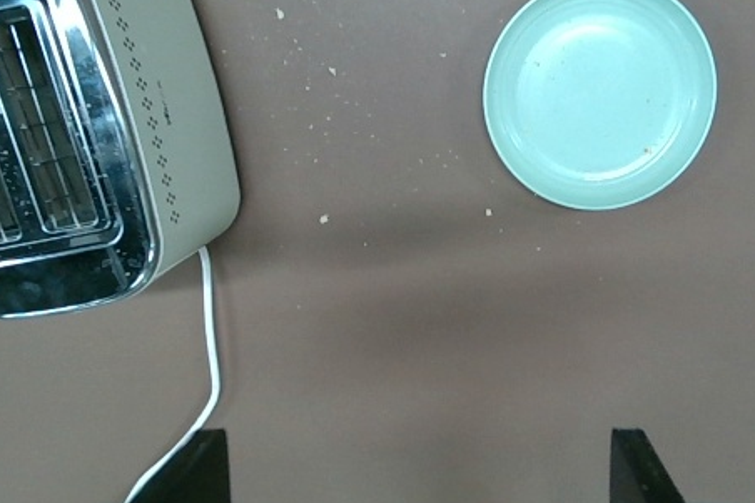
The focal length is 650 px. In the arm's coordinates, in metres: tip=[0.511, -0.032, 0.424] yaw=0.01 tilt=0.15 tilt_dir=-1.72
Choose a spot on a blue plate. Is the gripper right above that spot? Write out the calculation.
Blue plate: at (600, 82)
Where the gripper would land: (462, 152)
Gap right in the image ~ 0.121 m
Gap up in the image ~ 0.061 m
Image right, in the arm's axes = (cos(yaw), sin(yaw)) = (cos(0.01), sin(0.01)) = (1.000, 0.010)
Image up, in the arm's axes = (-sin(yaw), cos(yaw)) = (-0.010, 1.000)
Move = gap right * image right + gap up * image up = 0.121 * (1.000, 0.010) + 0.061 * (-0.010, 1.000) = (0.120, 0.062) m
New position = tip + move = (0.511, -0.032) + (0.120, 0.062) = (0.631, 0.030) m
Length of the move = sqrt(0.120**2 + 0.062**2) = 0.135 m
Lined up (within 0.02 m)? 0.135 >= 0.02, so no
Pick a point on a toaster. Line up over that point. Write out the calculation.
Toaster: at (81, 161)
Where the gripper would land: (462, 152)
Gap right in the image ~ -0.236 m
Gap up in the image ~ 0.030 m
Image right, in the arm's axes = (cos(yaw), sin(yaw)) = (cos(0.01), sin(0.01)) = (1.000, 0.010)
Image up, in the arm's axes = (-sin(yaw), cos(yaw)) = (-0.010, 1.000)
Move = gap right * image right + gap up * image up = -0.236 * (1.000, 0.010) + 0.030 * (-0.010, 1.000) = (-0.236, 0.028) m
New position = tip + move = (0.511, -0.032) + (-0.236, 0.028) = (0.275, -0.004) m
Length of the move = sqrt((-0.236)**2 + 0.028**2) = 0.238 m
Lined up before moving (within 0.02 m)? 0.238 >= 0.02, so no
